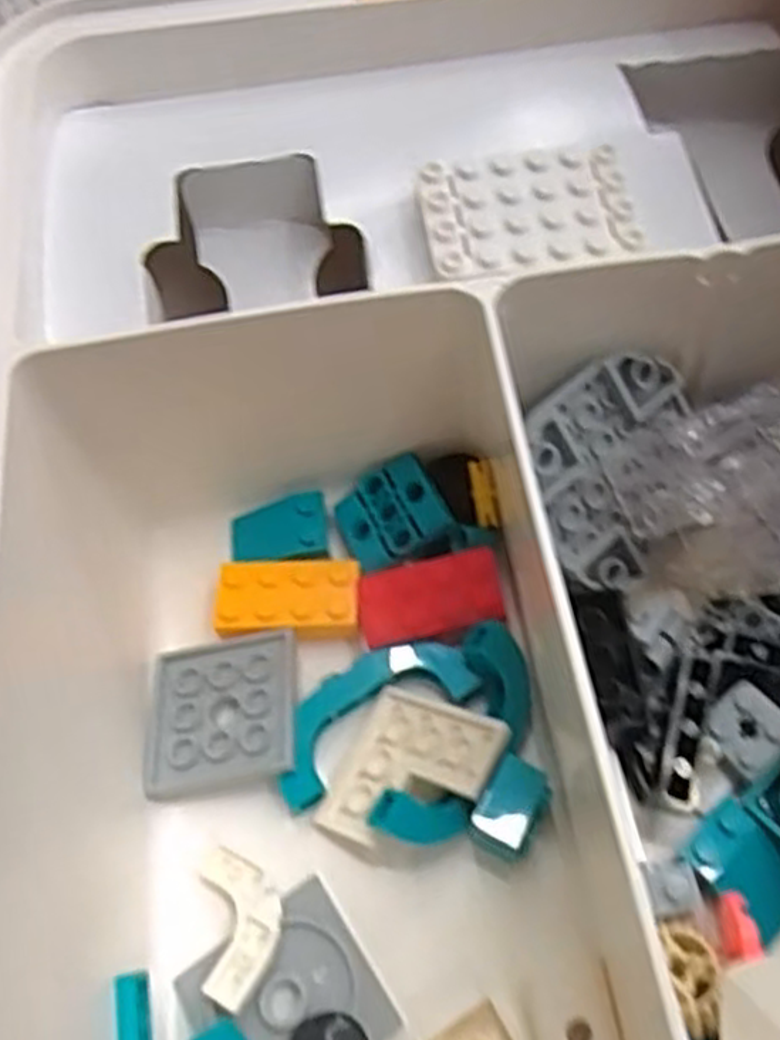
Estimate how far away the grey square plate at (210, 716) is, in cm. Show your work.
Opposite edges: (219, 641), (219, 792)
Real size ≈ 3.2 cm
Size in the image = 792 − 641 = 151 px
Focal length ≈ 970 px
Depth = focal length × real size ÷ size in the image = 970 × 3.2 ÷ 151 = 20.6 cm
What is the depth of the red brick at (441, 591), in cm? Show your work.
Opposite edges: (358, 615), (501, 583)
Real size ≈ 3.3 cm
Size in the image = √((501 − 358)² + (615 − 583)²) = 147 px
Depth = focal length × real size ÷ size in the image = 970 × 3.3 ÷ 147 = 21.8 cm
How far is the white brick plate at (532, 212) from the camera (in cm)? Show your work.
Opposite edges: (422, 227), (634, 199)
Real size ≈ 4.6 cm
Size in the image = √((634 − 422)² + (227 − 199)²) = 214 px
Depth = focal length × real size ÷ size in the image = 970 × 4.6 ÷ 214 = 20.9 cm
